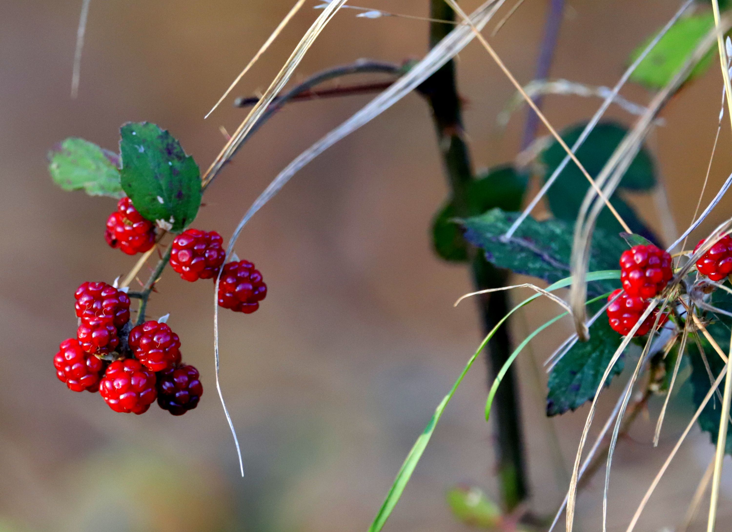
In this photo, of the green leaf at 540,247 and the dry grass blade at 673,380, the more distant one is the green leaf.
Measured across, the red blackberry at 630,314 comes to 1.5 cm.
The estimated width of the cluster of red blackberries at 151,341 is 4.2 cm.
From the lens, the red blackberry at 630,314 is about 20.5 cm away.
